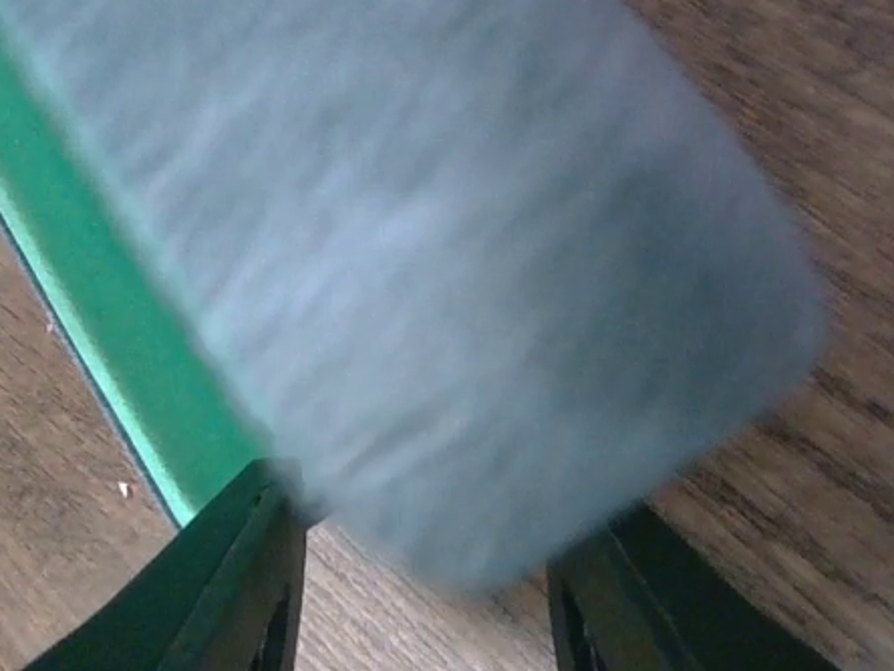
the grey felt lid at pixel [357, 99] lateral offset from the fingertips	9 mm to the left.
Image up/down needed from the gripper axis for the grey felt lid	Up.
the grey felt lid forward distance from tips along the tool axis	34 mm.
